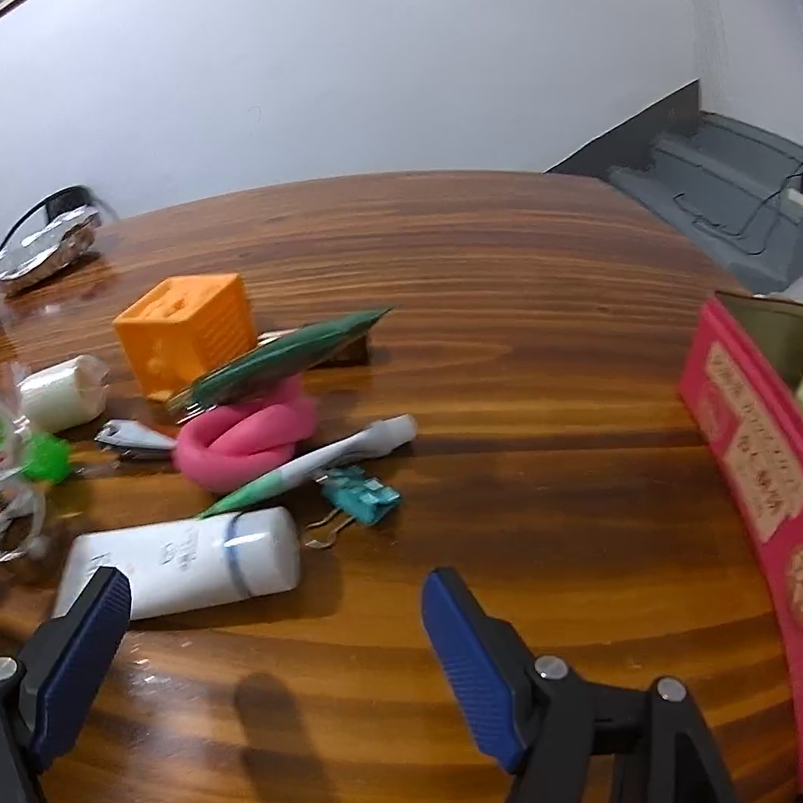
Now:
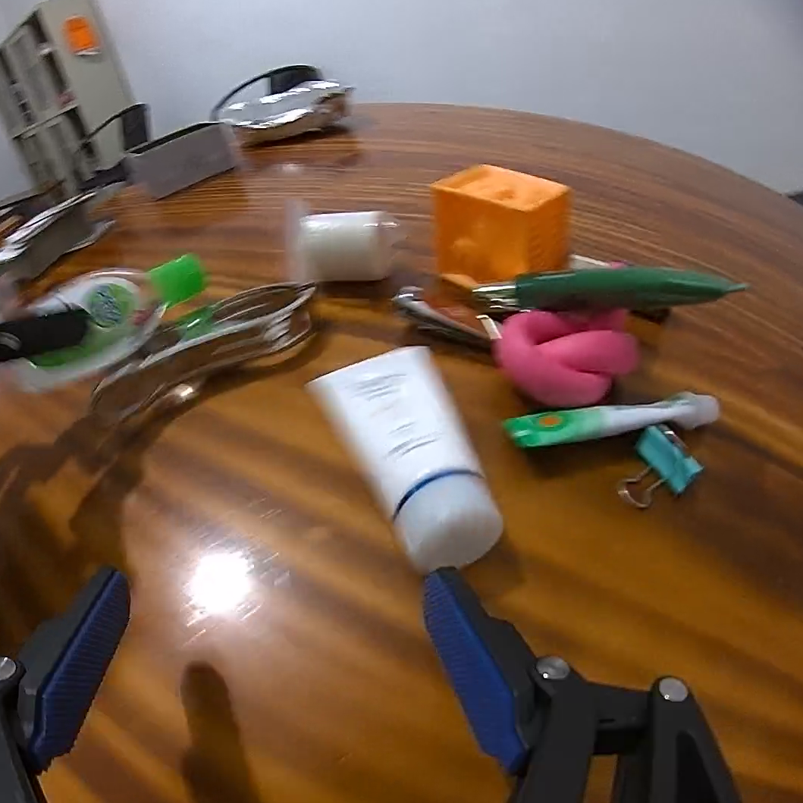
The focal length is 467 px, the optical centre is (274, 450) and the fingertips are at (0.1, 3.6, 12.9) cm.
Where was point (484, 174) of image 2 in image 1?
[166, 289]
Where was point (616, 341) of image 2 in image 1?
[283, 412]
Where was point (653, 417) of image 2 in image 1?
[310, 466]
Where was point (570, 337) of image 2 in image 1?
[239, 425]
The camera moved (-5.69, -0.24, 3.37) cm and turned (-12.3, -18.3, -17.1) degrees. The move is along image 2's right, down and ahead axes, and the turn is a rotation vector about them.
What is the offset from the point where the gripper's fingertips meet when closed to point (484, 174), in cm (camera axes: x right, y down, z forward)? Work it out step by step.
Same point in image 1: (166, 289)
Lens distortion: too large to triangulate
Depth ≈ 19.1 cm
Right of the camera ≈ 10.8 cm
Down from the camera ≈ -14.2 cm
Offset = (right, down, depth) - fingertips = (10.8, -14.2, 19.1) - (0.1, 3.6, 12.9) = (10.7, -17.8, 6.2) cm
Between the fingers? no
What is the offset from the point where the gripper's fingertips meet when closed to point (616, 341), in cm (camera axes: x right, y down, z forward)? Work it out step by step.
Same point in image 1: (283, 412)
Lens distortion: too large to triangulate
Depth ≈ 13.6 cm
Right of the camera ≈ 12.8 cm
Down from the camera ≈ -4.1 cm
Offset = (right, down, depth) - fingertips = (12.8, -4.1, 13.6) - (0.1, 3.6, 12.9) = (12.7, -7.7, 0.7) cm
Between the fingers? no
